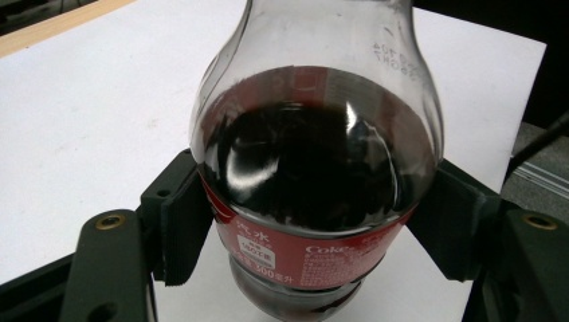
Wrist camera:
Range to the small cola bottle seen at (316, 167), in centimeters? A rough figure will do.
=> Approx. 7 cm
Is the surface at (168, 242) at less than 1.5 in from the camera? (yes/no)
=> No
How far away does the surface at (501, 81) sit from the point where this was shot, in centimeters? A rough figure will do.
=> Approx. 33 cm
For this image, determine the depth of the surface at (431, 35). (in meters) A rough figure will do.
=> Approx. 0.39 m
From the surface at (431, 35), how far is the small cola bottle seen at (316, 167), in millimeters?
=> Approx. 410 mm
